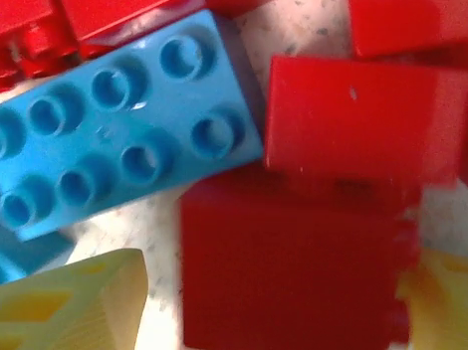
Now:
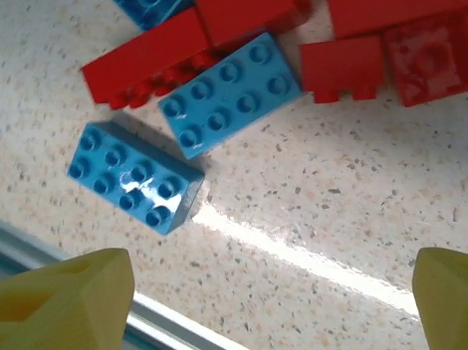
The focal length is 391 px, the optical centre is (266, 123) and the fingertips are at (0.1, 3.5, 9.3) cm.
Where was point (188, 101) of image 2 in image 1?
[28, 130]
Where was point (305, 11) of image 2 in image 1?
out of view
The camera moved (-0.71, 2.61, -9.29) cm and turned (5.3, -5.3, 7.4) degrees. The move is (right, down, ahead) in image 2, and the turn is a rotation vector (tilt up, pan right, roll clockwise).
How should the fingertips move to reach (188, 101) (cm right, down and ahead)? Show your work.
In image 1: (28, 130)
Lens distortion: small
With the camera's turn undone = (28, 130) rotated by (-5.3, 5.3, -7.4) degrees = (78, 192)
Parallax in x = 78 − 188 = -110 px
Pixels from centre = 78 − 266 = -188 px
Depth = (focal length × move right − pixels from centre × move ahead) ÷ parallax = (391 × (-0.71) − (-188) × (-9.29)) ÷ (-110) = (-277.61 − 1746.52) ÷ (-110) = -2024.13 ÷ (-110) = 18.4 cm
Right of the camera = (x − centre x) × depth ÷ focal length = (188 − 266) × 18.4 ÷ 391 = -3.7 cm
Down from the camera = (y − centre y) × depth ÷ focal length = (101 − 123) × 18.4 ÷ 391 = -1.0 cm
Offset = (right, down, depth) − fingertips = (-3.7, -1.0, 18.4) − (0.1, 3.5, 9.3) = (-3.8, -4.5, 9.1) cm
Between the fingers? no
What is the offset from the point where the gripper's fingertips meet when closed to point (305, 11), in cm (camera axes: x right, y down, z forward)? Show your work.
In image 1: out of view, so can't triangulate
Estimated depth ≈ 17.2 cm
Right of the camera = (x − centre x) × depth ÷ focal length = (305 − 266) × 17.2 ÷ 391 = 1.7 cm
Down from the camera = (y − centre y) × depth ÷ focal length = (11 − 123) × 17.2 ÷ 391 = -4.9 cm
Offset = (right, down, depth) − fingertips = (1.7, -4.9, 17.2) − (0.1, 3.5, 9.3) = (1.6, -8.4, 7.9) cm
Between the fingers? no
